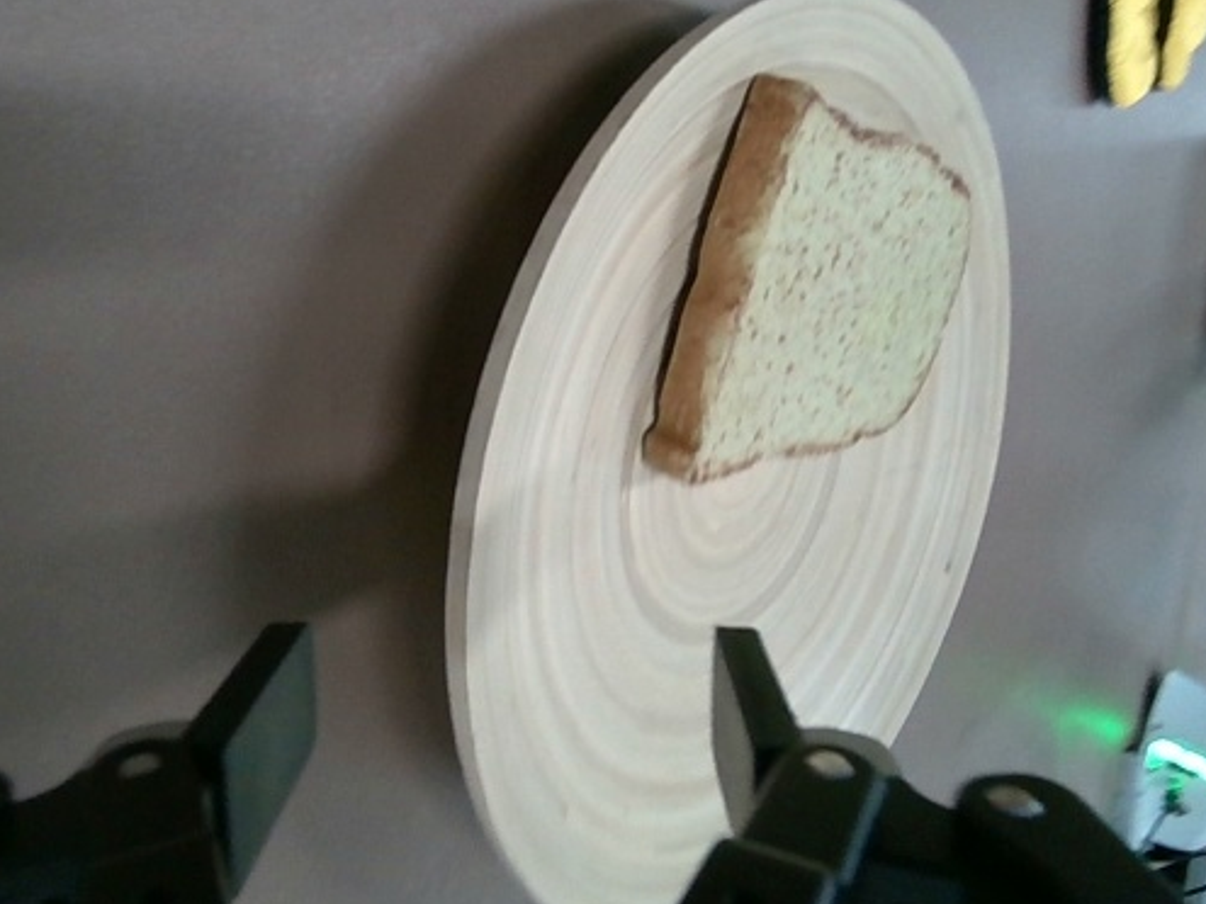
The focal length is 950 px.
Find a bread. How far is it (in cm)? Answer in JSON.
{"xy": [840, 224], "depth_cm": 29.2}
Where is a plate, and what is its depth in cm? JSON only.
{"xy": [596, 572], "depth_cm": 27.6}
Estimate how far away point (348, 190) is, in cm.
21.6
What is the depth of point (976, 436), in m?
0.414
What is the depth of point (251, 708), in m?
0.128
